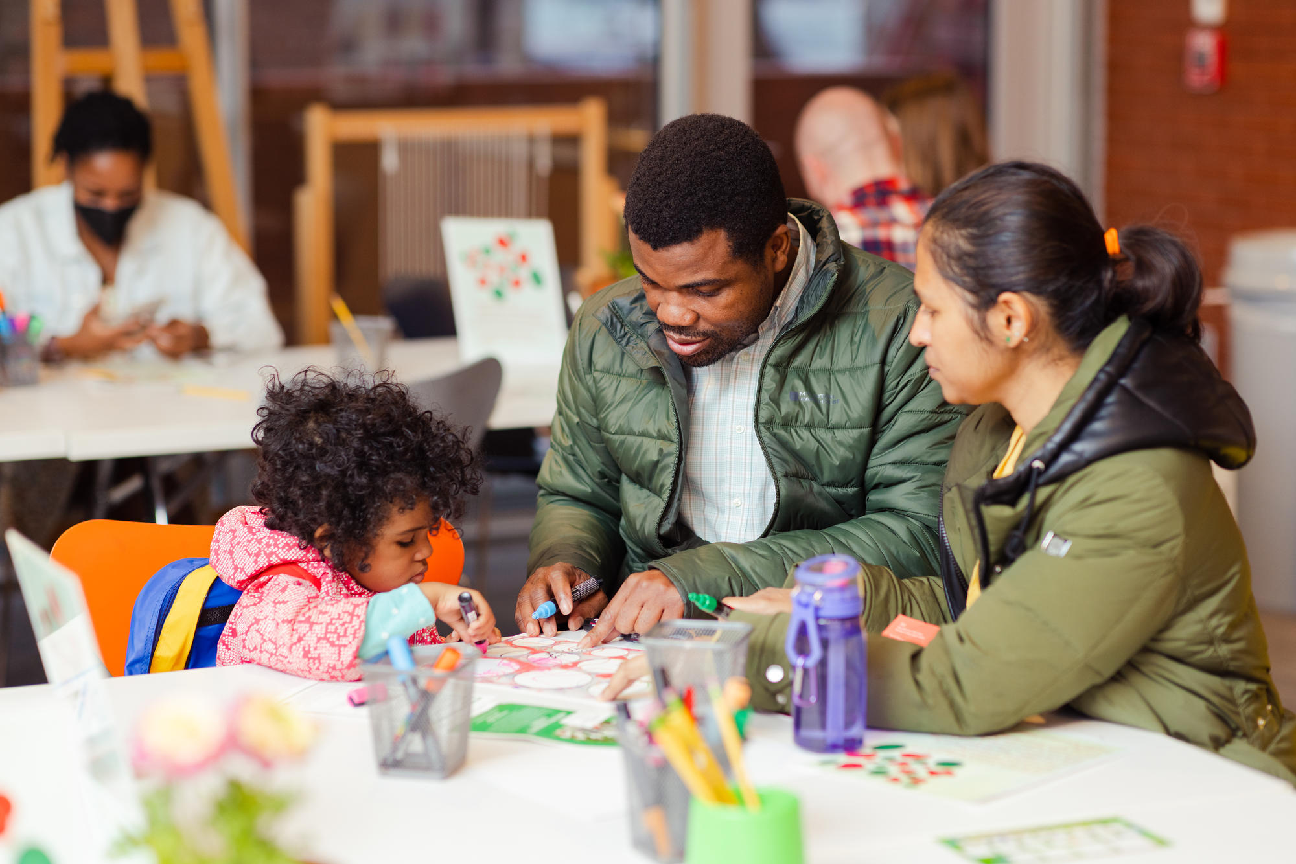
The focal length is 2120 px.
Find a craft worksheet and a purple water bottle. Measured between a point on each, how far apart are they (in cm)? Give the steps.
Craft worksheet: pixel (520, 688), depth ~ 197.9 cm
Purple water bottle: pixel (828, 655), depth ~ 180.5 cm
Offset in the image plane ~ 27.7 cm
Depth offset = 197.9 - 180.5 = 17.4 cm
Straight-line distance = sqrt(offset in the image plane**2 + depth offset**2) = sqrt(27.7**2 + 17.4**2) = 32.7 cm
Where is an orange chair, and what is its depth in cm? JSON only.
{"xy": [158, 546], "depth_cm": 228.0}
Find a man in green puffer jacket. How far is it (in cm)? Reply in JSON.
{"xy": [733, 399], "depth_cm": 238.8}
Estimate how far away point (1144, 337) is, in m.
1.90
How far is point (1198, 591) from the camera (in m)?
1.89
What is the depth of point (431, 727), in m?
1.76
